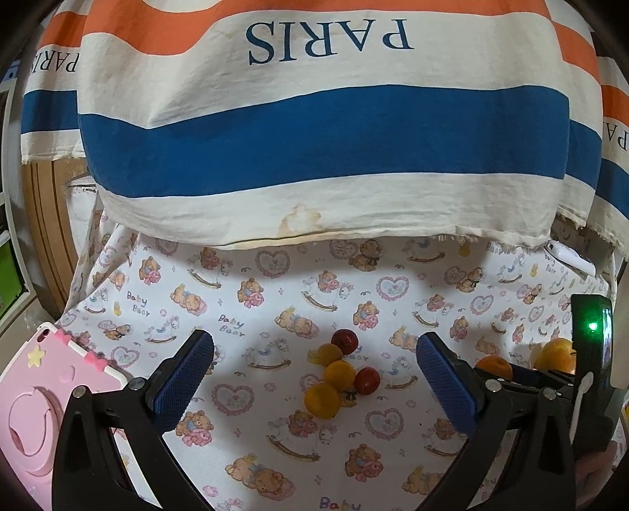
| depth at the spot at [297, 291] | 26 centimeters. |
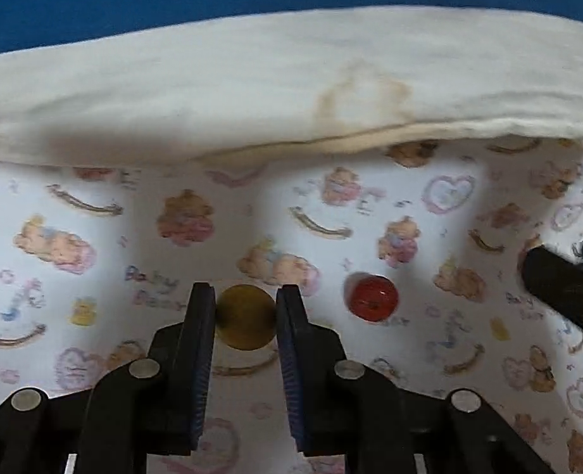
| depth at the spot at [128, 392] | 7 centimeters. |
